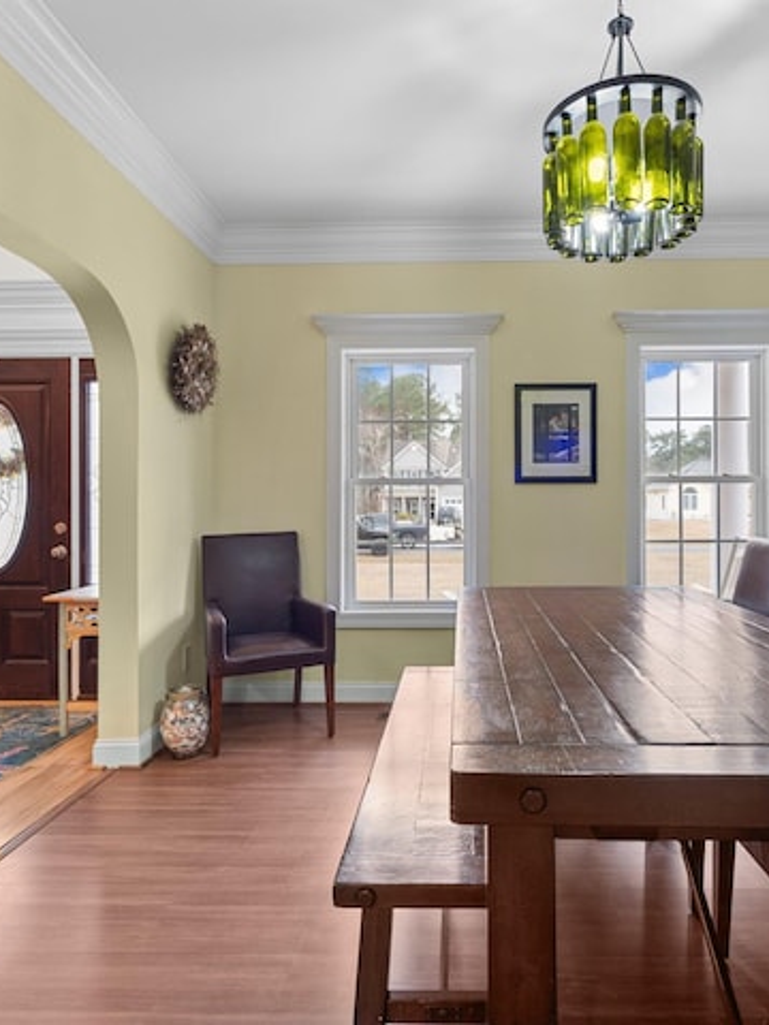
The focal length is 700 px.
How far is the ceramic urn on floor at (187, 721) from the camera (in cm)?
340.0
